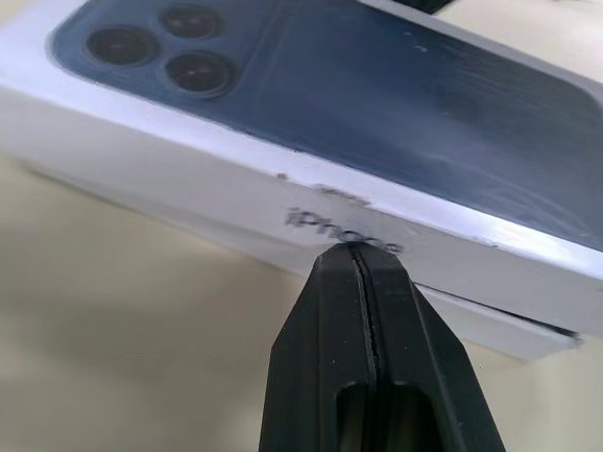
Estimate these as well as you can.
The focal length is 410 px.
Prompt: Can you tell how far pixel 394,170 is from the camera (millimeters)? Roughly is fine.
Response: 91

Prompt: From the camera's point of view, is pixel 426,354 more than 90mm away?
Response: No.

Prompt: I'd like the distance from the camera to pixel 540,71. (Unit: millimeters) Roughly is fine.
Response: 134

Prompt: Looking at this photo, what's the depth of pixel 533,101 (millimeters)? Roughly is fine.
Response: 122

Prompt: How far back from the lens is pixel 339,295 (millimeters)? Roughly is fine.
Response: 71

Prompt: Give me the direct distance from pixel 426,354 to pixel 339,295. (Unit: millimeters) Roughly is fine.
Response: 17

